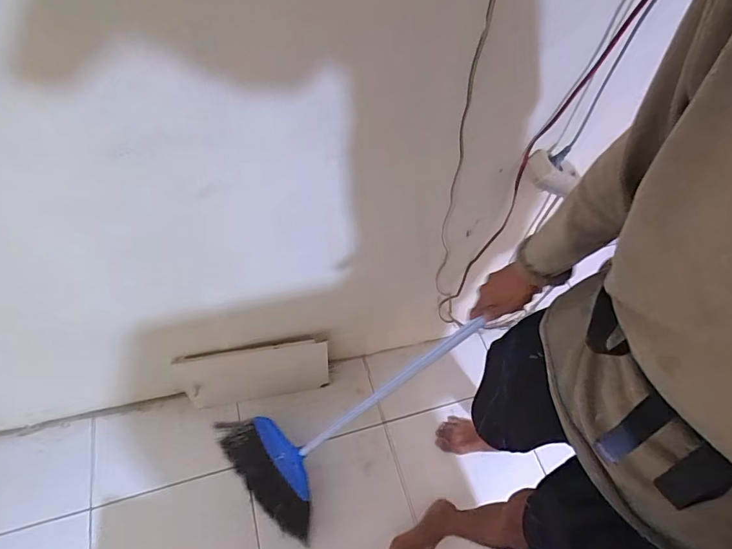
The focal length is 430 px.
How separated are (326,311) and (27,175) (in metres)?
0.715

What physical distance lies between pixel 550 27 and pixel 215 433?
47.38 inches

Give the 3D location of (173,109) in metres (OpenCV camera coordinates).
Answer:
(-0.224, -0.192, 0.494)

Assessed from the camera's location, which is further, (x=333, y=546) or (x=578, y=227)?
(x=333, y=546)

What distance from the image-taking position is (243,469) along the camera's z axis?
116.7cm

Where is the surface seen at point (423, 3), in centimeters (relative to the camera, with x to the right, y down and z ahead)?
(6.2, -30.0, 48.0)

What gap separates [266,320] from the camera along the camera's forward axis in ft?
3.490

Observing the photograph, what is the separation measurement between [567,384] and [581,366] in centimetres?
3.5

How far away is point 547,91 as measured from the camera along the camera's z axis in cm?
62.2

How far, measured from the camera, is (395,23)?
1.611ft

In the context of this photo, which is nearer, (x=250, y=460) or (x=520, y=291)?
(x=520, y=291)

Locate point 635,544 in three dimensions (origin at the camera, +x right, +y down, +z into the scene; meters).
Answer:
(0.319, 0.321, 0.515)

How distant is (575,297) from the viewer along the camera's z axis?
52.4cm

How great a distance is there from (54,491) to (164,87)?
1.174m

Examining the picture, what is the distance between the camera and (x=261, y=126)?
564mm

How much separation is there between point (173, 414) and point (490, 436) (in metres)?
0.918

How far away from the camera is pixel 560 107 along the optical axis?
658 mm

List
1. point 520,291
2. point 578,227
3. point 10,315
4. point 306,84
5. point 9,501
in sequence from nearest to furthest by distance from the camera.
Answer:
point 578,227, point 306,84, point 520,291, point 10,315, point 9,501

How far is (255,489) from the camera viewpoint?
115.4 cm

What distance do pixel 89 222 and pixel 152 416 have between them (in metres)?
0.789

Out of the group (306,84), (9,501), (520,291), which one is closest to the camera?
(306,84)

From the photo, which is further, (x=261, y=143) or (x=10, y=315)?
(x=10, y=315)

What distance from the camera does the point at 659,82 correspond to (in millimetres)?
316
